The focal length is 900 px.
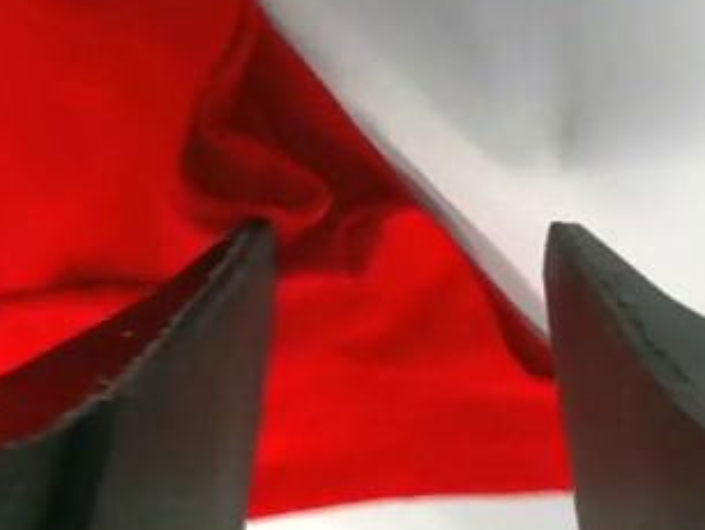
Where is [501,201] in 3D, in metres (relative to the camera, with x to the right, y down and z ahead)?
(0.031, -0.014, 0.196)

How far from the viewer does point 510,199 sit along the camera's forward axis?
0.639 ft

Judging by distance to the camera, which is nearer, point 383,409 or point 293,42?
point 293,42

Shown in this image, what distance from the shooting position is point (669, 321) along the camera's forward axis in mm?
103

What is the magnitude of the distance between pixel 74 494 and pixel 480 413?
0.181m

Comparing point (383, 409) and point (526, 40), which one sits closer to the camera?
point (526, 40)

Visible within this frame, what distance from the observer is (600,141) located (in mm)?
180

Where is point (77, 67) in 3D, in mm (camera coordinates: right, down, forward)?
(-57, -40, 184)

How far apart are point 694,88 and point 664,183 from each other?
2.4 cm

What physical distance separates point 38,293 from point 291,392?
0.227ft

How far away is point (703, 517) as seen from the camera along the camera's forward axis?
0.073m

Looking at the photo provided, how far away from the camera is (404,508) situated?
0.288 meters

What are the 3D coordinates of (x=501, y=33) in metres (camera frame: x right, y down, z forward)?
(0.027, -0.044, 0.167)

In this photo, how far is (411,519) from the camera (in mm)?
294

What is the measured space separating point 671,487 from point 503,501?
0.203 metres

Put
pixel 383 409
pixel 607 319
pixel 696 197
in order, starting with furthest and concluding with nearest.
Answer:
pixel 383 409 > pixel 696 197 > pixel 607 319

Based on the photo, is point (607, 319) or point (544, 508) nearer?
point (607, 319)

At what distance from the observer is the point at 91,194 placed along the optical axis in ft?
0.691

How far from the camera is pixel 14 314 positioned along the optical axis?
0.793 ft

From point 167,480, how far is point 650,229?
13.2 cm

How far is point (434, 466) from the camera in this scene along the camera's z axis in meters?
0.264

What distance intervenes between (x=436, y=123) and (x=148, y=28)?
0.196 feet

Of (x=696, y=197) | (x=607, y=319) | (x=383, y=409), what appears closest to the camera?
(x=607, y=319)
